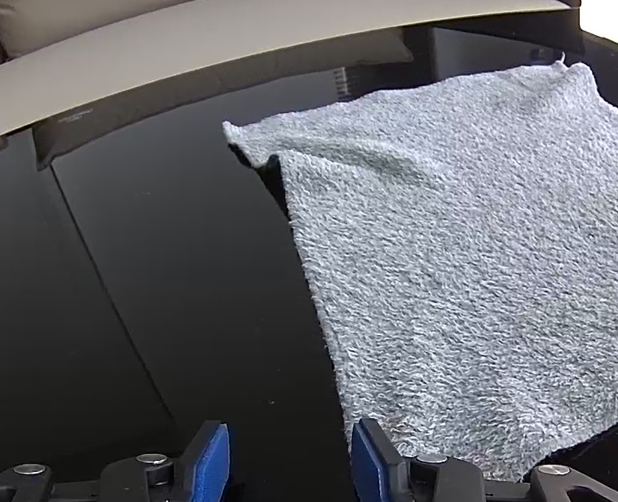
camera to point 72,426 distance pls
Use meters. 0.204
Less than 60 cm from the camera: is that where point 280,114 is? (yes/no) Yes.
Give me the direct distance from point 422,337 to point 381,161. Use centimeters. 13.2
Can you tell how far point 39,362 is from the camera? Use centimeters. 23.7
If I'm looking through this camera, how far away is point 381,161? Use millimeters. 311
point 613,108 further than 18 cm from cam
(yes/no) Yes.
